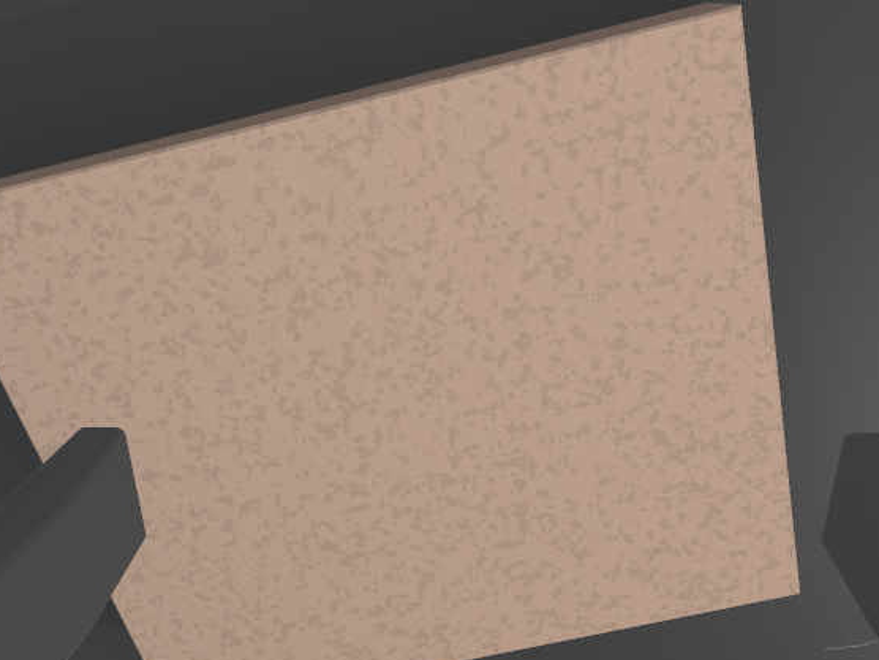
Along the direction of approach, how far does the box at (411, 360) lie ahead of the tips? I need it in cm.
Close to 10.9 centimetres.
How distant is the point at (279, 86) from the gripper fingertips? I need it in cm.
15.5 centimetres, roughly.
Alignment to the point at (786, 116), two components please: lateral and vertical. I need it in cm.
I'd say 8.1 centimetres to the right and 2.3 centimetres up.
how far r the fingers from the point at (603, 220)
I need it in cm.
Roughly 11.5 centimetres.
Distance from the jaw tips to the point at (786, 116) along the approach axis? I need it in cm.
Roughly 14.6 centimetres ahead of the tips.
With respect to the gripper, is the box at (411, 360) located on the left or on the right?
Going by the photo, left.
